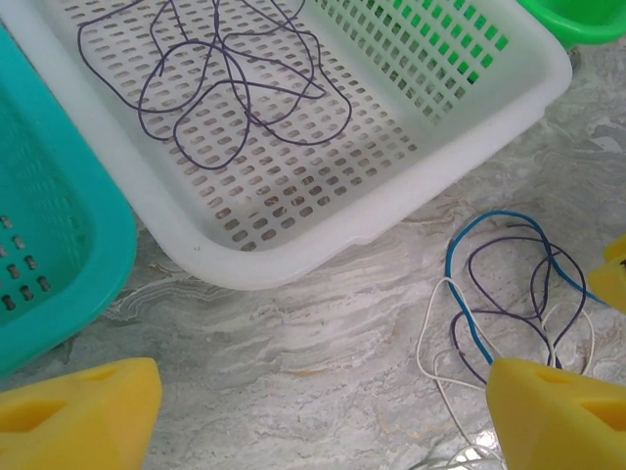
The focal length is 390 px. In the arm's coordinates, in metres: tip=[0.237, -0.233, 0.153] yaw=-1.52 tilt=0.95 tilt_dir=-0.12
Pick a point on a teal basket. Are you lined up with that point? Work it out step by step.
Teal basket: at (68, 240)
Spot straight below the gripper: (267, 410)
Gap right in the image ≈ -0.103 m
Gap up in the image ≈ 0.068 m
Image right, in the arm's axes = (cos(yaw), sin(yaw)) = (cos(-1.52), sin(-1.52)) = (0.051, -0.999)
Image up, in the arm's axes = (-sin(yaw), cos(yaw)) = (0.999, 0.051)
Move = gap right · image right + gap up · image up = -0.103 · (0.051, -0.999) + 0.068 · (0.999, 0.051) = (0.063, 0.106) m
New position = tip + move = (0.237, -0.233) + (0.063, 0.106) = (0.300, -0.127) m
Length of the move = √(0.063² + 0.106²) = 0.123 m
Lined up (within 0.02 m)? 0.123 ≥ 0.02, so no
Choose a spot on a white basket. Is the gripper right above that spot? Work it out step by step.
White basket: at (252, 224)
Spot straight below the gripper: (267, 410)
Gap right in the image ≈ -0.017 m
Gap up in the image ≈ 0.110 m
Image right, in the arm's axes = (cos(yaw), sin(yaw)) = (cos(-1.52), sin(-1.52)) = (0.051, -0.999)
Image up, in the arm's axes = (-sin(yaw), cos(yaw)) = (0.999, 0.051)
Move = gap right · image right + gap up · image up = -0.017 · (0.051, -0.999) + 0.110 · (0.999, 0.051) = (0.109, 0.023) m
New position = tip + move = (0.237, -0.233) + (0.109, 0.023) = (0.346, -0.210) m
Length of the move = √(0.109² + 0.023²) = 0.111 m
Lined up (within 0.02 m)? 0.111 ≥ 0.02, so no
